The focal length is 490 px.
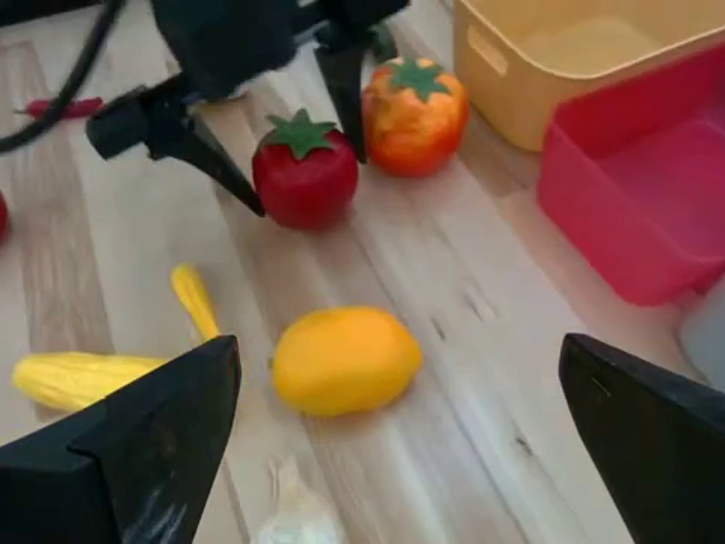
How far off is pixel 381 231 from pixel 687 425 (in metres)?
0.27

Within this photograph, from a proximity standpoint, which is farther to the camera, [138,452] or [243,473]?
[243,473]

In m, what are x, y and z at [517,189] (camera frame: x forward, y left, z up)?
(0.349, -0.110, 0.058)

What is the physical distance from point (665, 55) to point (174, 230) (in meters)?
0.34

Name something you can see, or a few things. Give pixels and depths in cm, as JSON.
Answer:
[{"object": "yellow lemon", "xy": [346, 360], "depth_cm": 23.1}]

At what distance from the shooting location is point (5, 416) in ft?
0.87

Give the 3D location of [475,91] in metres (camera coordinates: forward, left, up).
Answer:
(0.374, -0.086, 0.137)

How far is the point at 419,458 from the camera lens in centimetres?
25.4

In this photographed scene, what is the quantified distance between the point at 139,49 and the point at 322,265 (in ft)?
0.95

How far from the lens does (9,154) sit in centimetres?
37.0

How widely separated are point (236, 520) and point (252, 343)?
0.09m

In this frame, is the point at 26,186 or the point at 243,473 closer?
the point at 243,473

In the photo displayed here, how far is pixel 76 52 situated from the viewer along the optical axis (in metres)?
0.44

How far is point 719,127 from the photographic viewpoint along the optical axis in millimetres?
374

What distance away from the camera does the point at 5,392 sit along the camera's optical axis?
272mm

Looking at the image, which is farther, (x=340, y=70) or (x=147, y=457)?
(x=340, y=70)

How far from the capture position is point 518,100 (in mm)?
328

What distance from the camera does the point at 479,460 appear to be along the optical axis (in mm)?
253
